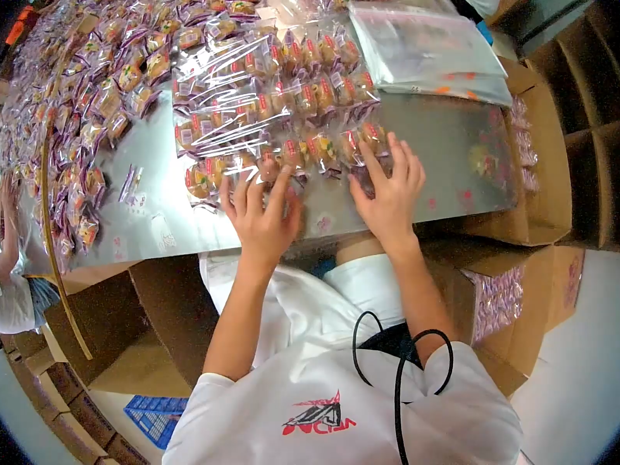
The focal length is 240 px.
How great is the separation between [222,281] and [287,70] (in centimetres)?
42.3

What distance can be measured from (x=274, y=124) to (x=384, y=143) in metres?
0.169

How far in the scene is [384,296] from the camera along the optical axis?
467mm

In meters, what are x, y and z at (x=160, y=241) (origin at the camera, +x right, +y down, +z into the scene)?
(-0.289, 0.018, 0.395)

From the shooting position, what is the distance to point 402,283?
1.200 feet

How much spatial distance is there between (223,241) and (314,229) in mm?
165

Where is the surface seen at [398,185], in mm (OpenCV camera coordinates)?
(124, -66, 313)

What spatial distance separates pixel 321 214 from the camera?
40.4cm

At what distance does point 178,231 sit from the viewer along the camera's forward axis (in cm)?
39.7

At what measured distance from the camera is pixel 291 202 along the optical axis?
0.351 m

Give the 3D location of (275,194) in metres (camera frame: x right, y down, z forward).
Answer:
(-0.044, -0.049, 0.304)

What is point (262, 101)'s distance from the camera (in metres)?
0.320

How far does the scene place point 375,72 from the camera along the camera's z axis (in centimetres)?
36.0

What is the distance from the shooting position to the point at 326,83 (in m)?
0.328

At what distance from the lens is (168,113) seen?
1.222 ft

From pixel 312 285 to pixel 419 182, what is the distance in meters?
0.286

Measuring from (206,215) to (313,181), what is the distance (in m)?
0.199
